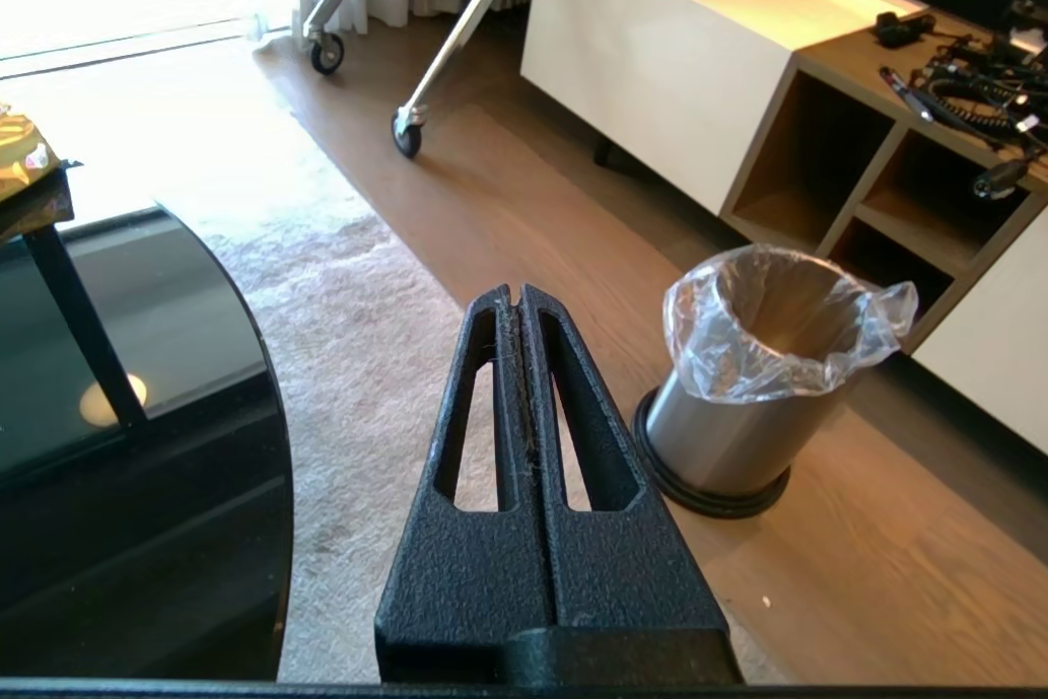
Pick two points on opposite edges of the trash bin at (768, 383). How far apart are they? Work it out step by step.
True span ≈ 35.5 cm
Edges: (732, 517), (804, 253)
Span in the image = √((804 − 732)² + (517 − 253)²) = 274 px
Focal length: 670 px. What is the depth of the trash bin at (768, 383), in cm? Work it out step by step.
Distance from the camera = focal length × true span ÷ span in the image = 670 × 35.5 ÷ 274 = 86.8 cm
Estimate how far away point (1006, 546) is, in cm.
89.7
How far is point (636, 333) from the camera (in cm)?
112.4
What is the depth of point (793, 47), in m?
0.948
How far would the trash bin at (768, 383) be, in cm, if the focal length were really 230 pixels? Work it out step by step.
Distance from the camera = focal length × true span ÷ span in the image = 230 × 35.5 ÷ 274 = 29.8 cm
